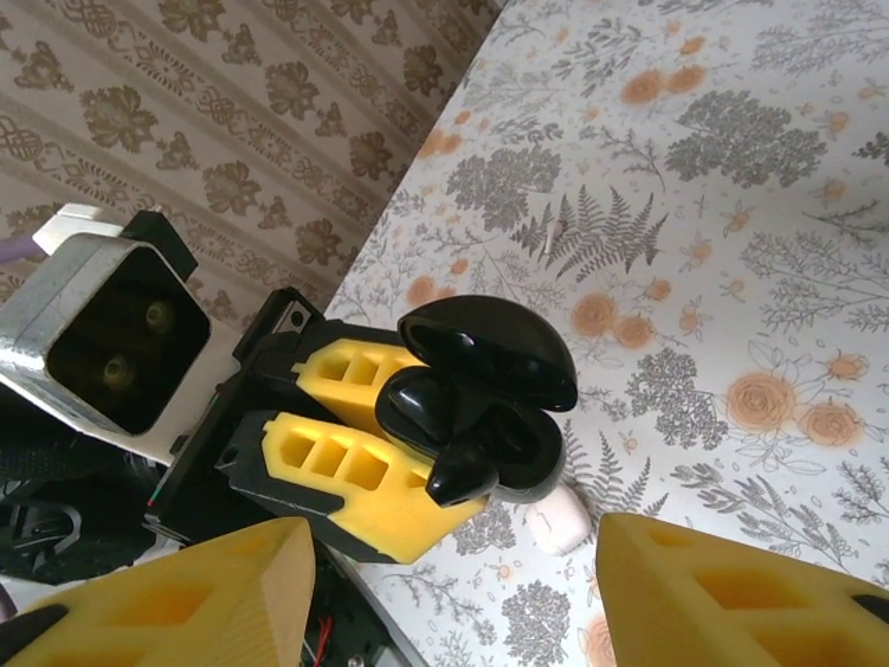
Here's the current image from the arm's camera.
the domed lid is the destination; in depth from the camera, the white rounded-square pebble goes closer
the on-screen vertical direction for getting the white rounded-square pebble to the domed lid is up
